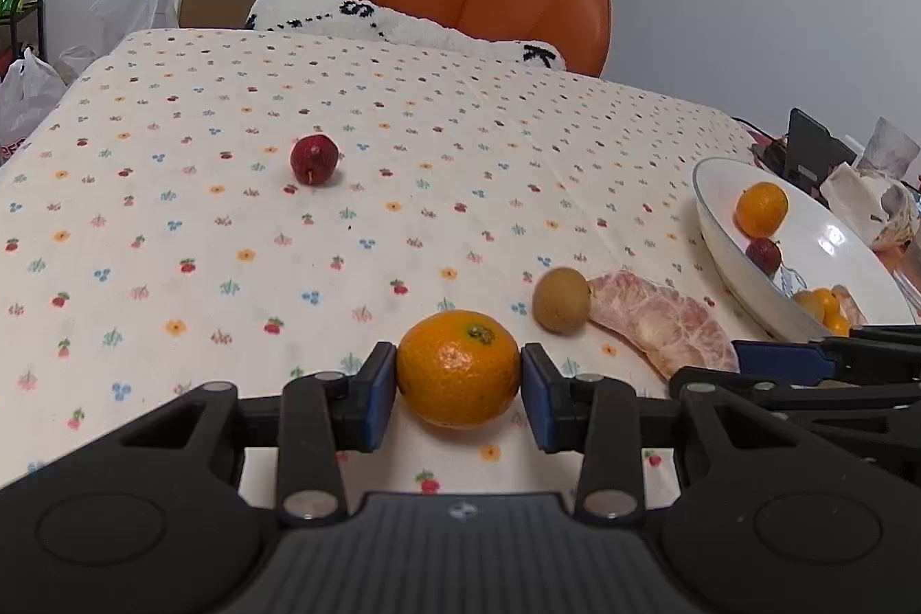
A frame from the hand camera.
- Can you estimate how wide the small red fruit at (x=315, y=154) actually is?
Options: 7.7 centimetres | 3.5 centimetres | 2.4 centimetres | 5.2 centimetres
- 2.4 centimetres
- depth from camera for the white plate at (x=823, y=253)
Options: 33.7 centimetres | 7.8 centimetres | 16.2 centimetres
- 33.7 centimetres
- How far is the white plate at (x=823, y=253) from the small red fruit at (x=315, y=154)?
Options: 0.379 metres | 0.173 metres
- 0.379 metres
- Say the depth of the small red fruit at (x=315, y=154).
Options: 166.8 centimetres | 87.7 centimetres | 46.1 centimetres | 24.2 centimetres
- 24.2 centimetres
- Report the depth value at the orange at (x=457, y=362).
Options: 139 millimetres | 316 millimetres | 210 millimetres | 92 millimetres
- 139 millimetres
